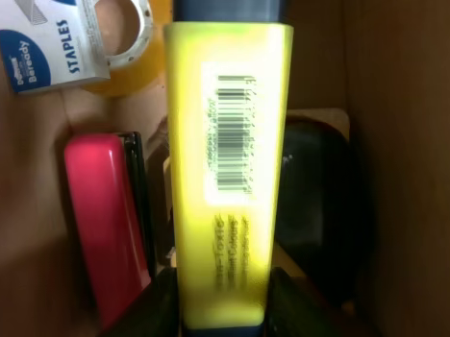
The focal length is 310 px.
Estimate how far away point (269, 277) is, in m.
0.087
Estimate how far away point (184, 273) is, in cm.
7.6
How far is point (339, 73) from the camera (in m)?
0.137
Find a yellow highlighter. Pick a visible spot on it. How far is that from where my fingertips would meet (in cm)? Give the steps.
Where the fingertips would meet: pixel (217, 283), depth ≈ 9.5 cm
Yellow highlighter: pixel (228, 37), depth ≈ 5.8 cm
Ahead = object depth − fingertip depth = 5.8 − 9.5 = -3.7 cm
Right of the fingertips ≈ 0.2 cm
Down from the fingertips ≈ -5.9 cm
Distance = √(ahead² + right² + down²) = √((-3.7)² + 0.2² + (-5.9)²) = 7.0 cm
